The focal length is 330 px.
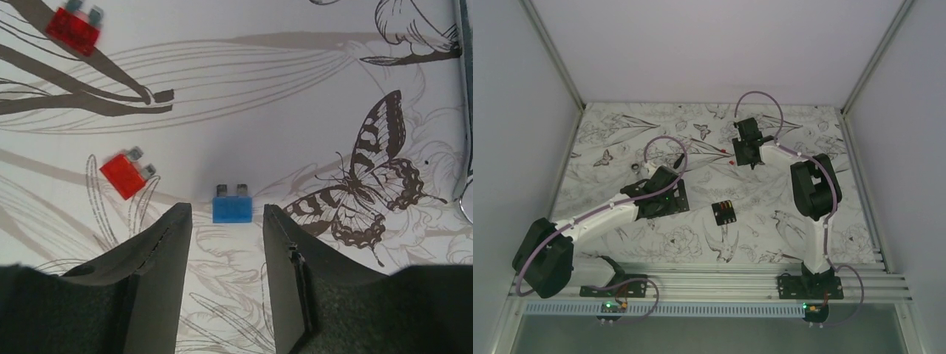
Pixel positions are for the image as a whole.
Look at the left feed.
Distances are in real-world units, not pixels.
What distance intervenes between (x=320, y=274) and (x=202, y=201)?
9.6 centimetres

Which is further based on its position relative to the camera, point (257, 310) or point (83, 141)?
point (257, 310)

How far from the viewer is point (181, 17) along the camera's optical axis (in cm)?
13.8

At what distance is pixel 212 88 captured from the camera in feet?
0.480

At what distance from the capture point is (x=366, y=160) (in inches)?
6.35

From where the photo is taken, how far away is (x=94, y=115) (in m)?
0.146

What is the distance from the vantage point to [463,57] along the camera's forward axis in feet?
0.485

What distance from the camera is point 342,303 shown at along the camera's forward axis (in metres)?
0.047

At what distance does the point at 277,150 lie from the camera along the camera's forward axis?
157 mm

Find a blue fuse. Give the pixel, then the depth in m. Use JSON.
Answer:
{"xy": [233, 208], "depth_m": 0.160}

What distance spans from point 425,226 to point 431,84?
2.82 inches

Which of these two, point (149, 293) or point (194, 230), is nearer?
point (149, 293)

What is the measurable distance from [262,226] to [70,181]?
3.67 inches

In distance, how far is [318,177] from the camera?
162mm

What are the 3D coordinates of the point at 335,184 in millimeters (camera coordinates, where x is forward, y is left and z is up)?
(163, -48, -4)

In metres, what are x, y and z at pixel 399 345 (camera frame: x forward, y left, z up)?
(0.038, -0.019, -0.019)

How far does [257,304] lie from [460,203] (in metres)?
0.116

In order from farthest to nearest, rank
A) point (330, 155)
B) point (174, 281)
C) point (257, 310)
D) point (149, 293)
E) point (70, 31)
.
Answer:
point (257, 310) > point (330, 155) > point (70, 31) > point (174, 281) > point (149, 293)
